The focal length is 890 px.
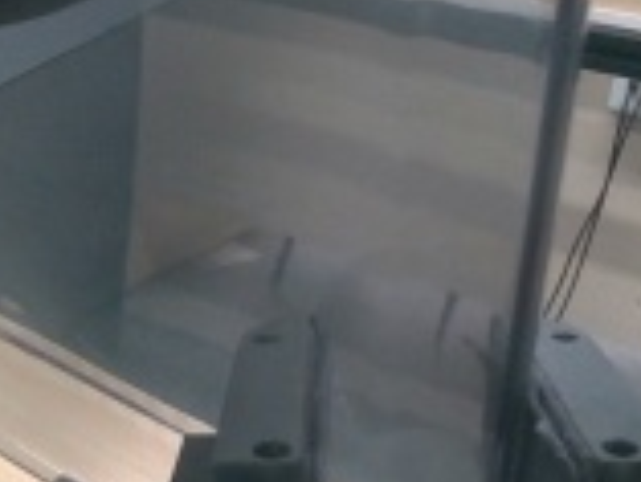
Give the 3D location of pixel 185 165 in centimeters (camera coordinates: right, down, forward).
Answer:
(-1.6, -0.9, 10.9)

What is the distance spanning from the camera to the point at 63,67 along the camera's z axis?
0.12 metres

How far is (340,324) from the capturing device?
0.312ft

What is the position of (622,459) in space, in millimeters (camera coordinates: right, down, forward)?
(25, 18, 72)

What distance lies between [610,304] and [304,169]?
128.2cm

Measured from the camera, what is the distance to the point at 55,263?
14.1 centimetres

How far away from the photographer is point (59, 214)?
0.448 ft

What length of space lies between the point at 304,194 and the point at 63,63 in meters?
0.05

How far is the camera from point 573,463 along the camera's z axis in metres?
0.07

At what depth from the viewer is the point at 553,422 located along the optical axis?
0.08 meters

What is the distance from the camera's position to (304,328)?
0.10m

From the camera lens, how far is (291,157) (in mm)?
95

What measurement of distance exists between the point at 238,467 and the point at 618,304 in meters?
1.30

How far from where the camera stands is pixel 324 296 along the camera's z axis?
0.313 feet

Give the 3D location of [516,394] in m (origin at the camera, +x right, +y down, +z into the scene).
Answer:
(0.019, 0.015, 0.086)
